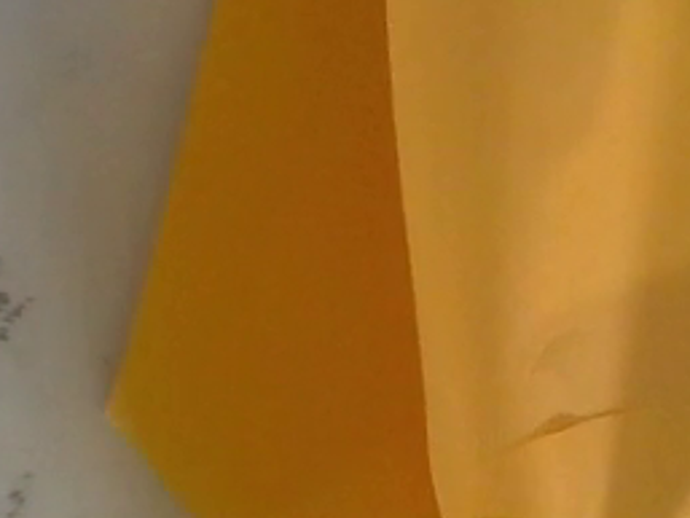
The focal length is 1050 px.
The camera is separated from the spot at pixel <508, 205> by 0.100 metres.
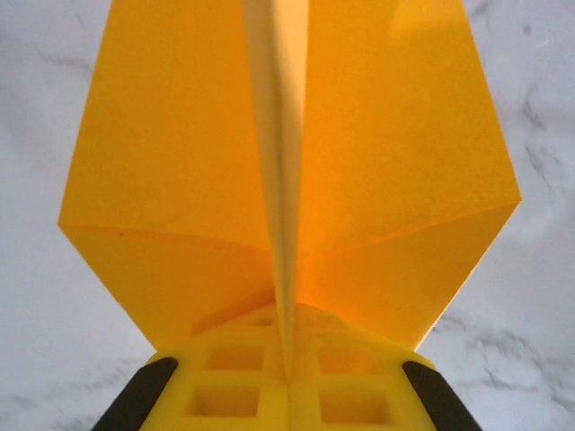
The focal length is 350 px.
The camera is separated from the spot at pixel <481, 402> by 0.171 metres.
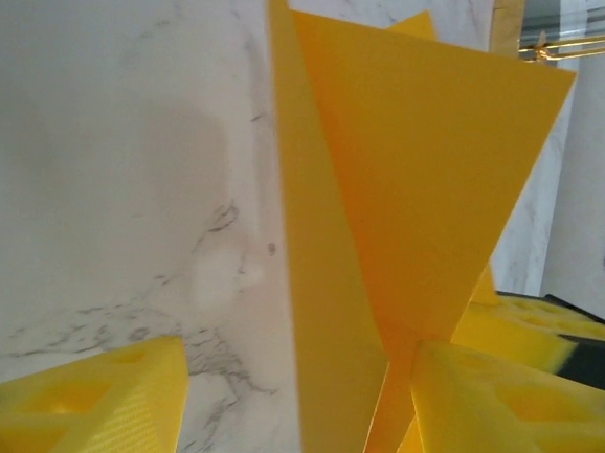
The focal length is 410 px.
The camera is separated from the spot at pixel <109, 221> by 0.106 metres.
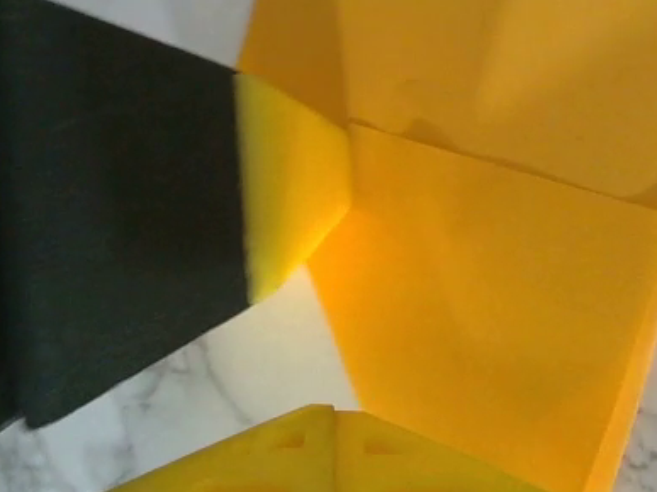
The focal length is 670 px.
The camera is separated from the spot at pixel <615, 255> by 0.105 metres.
